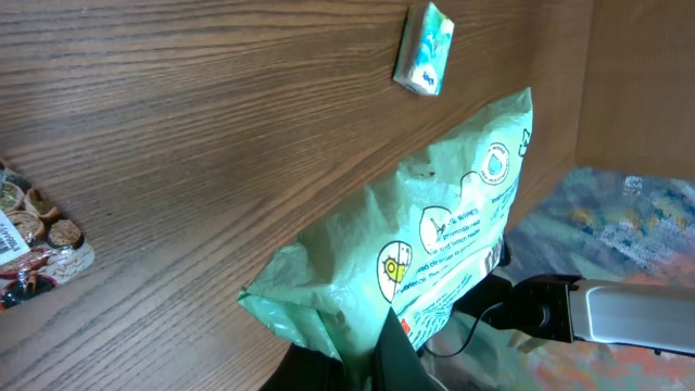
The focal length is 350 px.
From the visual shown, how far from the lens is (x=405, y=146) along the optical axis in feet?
1.269

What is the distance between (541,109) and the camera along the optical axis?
62.7 centimetres

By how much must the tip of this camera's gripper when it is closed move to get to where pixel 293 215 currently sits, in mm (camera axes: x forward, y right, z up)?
(208, -46, 17)

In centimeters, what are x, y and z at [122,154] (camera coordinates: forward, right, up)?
(20.7, -13.4, 2.5)

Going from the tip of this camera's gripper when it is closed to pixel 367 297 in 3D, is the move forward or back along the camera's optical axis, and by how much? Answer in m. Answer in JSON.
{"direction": "back", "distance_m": 0.021}

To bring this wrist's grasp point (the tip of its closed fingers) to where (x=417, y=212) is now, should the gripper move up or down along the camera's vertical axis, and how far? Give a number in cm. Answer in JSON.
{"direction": "up", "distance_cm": 3.0}

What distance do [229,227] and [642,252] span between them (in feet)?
3.220

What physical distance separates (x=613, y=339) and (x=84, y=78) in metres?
0.469

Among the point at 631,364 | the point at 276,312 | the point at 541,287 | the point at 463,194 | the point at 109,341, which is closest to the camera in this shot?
the point at 276,312

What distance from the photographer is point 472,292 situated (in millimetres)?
432

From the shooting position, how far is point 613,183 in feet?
2.646

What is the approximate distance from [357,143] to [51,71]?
0.226 m

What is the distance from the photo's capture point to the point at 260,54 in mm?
252

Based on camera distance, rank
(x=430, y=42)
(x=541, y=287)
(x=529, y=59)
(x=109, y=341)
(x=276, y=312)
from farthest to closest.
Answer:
1. (x=529, y=59)
2. (x=541, y=287)
3. (x=430, y=42)
4. (x=109, y=341)
5. (x=276, y=312)

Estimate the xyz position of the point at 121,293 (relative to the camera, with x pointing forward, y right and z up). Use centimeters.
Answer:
(22.3, -14.5, -6.2)

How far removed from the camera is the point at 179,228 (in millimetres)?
239

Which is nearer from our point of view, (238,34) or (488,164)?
(488,164)

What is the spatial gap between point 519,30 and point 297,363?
0.581m

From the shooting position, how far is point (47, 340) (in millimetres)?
201

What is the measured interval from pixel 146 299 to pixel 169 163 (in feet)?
0.303

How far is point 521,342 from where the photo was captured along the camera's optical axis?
124.7 cm

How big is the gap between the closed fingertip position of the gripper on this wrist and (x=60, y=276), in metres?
0.173

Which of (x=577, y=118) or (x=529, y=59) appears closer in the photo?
(x=529, y=59)

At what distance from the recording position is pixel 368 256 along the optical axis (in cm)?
7.7

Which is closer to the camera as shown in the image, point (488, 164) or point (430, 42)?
point (488, 164)

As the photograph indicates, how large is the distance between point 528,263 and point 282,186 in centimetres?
97.6

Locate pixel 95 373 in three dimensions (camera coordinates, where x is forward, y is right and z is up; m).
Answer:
(0.222, -0.161, -0.112)
